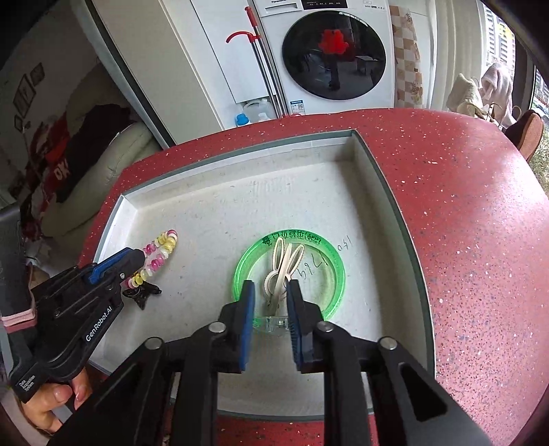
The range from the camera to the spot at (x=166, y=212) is 0.227 meters.
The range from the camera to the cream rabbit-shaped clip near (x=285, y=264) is 0.144 meters.
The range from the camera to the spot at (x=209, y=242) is 0.184 meters.
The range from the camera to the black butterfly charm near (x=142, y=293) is 0.161 meters.
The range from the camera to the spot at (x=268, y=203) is 0.188 meters.
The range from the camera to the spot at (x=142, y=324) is 0.157 meters.
